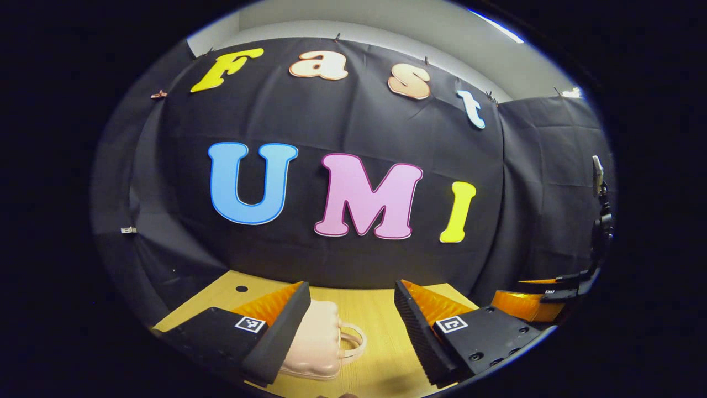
deeper of the spot at pixel x=452, y=144 and the spot at pixel x=281, y=134:
the spot at pixel x=452, y=144
camera depth of the spot at pixel x=447, y=258:
697 millimetres
lens-to-spot at pixel x=282, y=180 distance:
540 millimetres
the spot at pixel x=331, y=225 distance to camera:
597 millimetres
the spot at pixel x=403, y=260 depth (from camera):
664 millimetres
sensor-to-spot at pixel x=503, y=172 distance:
683 millimetres
Distance (the spot at pixel x=403, y=260, the spot at pixel x=282, y=180):
572 millimetres
